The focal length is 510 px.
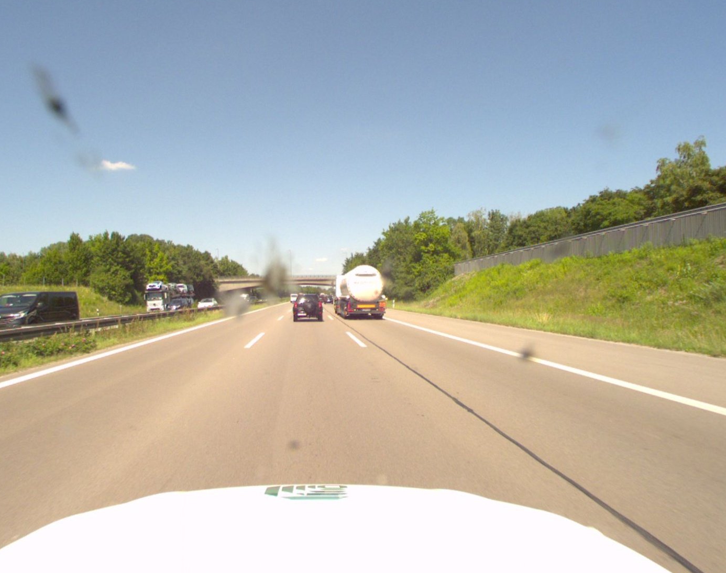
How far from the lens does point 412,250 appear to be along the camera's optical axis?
72675 mm

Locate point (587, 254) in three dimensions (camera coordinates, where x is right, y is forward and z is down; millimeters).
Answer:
(14569, 36010, -2080)

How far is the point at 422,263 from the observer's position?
6793cm

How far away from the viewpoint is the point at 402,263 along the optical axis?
75.3 meters

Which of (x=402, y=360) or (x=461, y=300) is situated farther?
(x=461, y=300)

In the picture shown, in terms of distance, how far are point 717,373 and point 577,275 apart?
23643mm

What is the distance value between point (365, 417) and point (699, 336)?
15.6 meters

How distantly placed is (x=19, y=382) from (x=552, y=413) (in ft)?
28.9

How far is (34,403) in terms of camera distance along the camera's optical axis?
22.4 feet

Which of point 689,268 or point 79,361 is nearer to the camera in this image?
point 79,361

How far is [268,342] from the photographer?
16.4 meters

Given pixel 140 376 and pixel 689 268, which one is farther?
pixel 689 268

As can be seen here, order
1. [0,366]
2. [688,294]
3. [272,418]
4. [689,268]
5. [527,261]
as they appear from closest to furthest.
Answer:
1. [272,418]
2. [0,366]
3. [688,294]
4. [689,268]
5. [527,261]

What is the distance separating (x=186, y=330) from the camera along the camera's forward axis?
73.9 ft

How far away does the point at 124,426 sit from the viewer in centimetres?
568

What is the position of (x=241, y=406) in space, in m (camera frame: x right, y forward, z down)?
(-1.71, 6.78, 1.62)

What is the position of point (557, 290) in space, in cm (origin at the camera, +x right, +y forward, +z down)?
(1183, 3370, 28)

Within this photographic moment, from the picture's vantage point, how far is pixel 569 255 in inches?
1510

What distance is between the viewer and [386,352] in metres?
13.8

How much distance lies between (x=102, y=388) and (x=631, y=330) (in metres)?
16.1

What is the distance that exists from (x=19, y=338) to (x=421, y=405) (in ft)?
35.7

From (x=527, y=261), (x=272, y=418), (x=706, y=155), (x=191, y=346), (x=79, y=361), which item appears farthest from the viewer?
(x=706, y=155)

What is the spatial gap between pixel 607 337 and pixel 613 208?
189 ft
